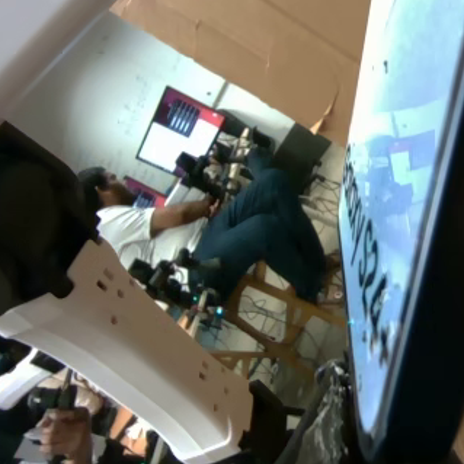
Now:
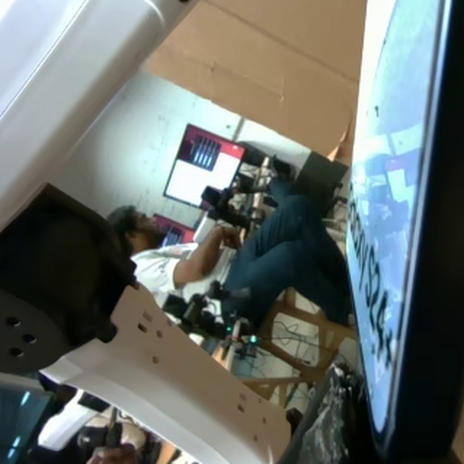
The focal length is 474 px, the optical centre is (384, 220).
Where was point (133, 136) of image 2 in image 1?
[108, 93]
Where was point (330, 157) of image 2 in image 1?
[313, 131]
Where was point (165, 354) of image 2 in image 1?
[125, 315]
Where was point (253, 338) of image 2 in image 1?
[219, 309]
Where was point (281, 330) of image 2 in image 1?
[248, 304]
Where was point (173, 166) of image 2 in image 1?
[148, 129]
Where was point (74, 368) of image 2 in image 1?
[24, 323]
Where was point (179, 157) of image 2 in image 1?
[155, 120]
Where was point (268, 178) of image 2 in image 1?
[246, 149]
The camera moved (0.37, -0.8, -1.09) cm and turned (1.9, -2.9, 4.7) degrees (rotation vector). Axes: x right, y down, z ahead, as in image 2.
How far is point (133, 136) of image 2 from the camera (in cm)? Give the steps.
In image 1: (108, 93)
Lens distortion: small
With the camera's turn undone = (108, 93) rotated by (-1.9, 2.9, -4.7) degrees = (133, 134)
Shift in y = 134 - 136 = -2 px, too small to triangulate
Depth by eye: about 337.4 cm
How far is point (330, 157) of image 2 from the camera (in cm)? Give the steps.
In image 1: (313, 131)
Lens distortion: small
With the camera's turn undone = (313, 131) rotated by (-1.9, 2.9, -4.7) degrees = (331, 153)
Shift in y = 153 - 157 = -4 px, too small to triangulate
Depth by eye: about 85.1 cm
